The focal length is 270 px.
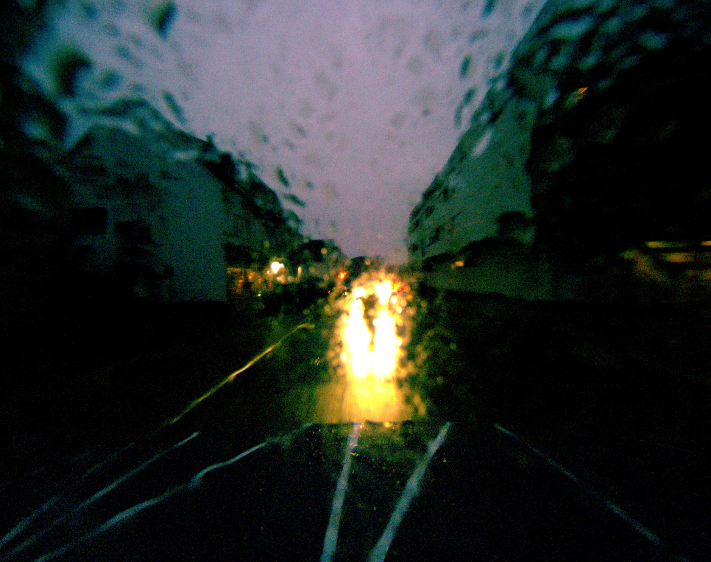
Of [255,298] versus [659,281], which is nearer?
[659,281]

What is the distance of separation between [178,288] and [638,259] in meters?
21.6

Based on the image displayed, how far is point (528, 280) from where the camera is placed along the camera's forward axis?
1238cm

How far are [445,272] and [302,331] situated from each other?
19356 mm

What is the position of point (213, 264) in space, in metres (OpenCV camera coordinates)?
(-8.02, -0.95, 15.44)

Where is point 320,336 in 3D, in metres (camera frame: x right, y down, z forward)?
(-1.08, 1.75, 8.45)

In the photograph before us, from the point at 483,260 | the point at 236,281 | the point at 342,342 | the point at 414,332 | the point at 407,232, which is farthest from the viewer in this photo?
the point at 407,232

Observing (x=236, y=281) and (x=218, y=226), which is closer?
(x=218, y=226)

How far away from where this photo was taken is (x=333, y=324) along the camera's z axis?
435 inches

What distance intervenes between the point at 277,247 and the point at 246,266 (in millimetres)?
7366

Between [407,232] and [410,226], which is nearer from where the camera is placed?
[410,226]

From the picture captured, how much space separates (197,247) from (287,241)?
1355 centimetres

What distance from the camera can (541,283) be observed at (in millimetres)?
11505

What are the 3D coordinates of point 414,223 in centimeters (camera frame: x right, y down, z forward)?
(825, -790, 3769)

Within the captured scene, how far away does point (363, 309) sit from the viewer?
16.5 metres

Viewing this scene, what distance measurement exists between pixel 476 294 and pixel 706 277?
968 centimetres

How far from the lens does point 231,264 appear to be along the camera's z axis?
16384mm

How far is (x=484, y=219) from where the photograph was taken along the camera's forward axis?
15.2 metres

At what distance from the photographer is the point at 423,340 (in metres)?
7.88

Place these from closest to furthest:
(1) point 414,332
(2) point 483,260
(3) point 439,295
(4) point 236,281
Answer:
(1) point 414,332 → (2) point 483,260 → (4) point 236,281 → (3) point 439,295

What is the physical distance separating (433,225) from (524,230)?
52.7 feet

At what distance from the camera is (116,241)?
15.6m

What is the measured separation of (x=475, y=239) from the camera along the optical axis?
16.5 m
